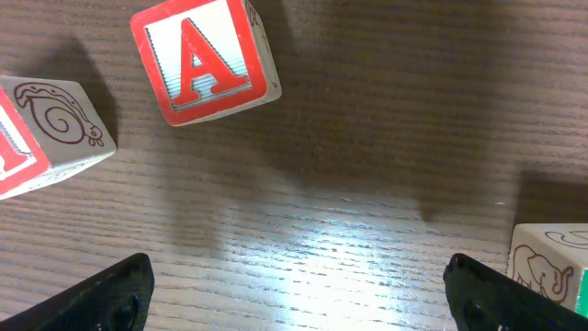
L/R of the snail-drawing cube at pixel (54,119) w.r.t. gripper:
Left.
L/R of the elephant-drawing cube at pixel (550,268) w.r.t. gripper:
Right.
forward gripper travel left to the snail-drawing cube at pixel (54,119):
2.0 cm.
